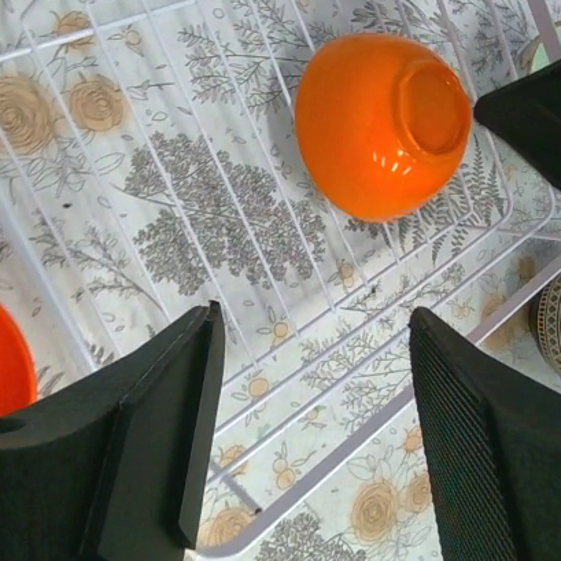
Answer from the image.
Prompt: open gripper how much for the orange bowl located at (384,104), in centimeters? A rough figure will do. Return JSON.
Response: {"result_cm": 11}

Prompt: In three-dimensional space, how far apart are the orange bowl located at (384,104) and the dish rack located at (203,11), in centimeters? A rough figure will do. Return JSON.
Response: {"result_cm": 12}

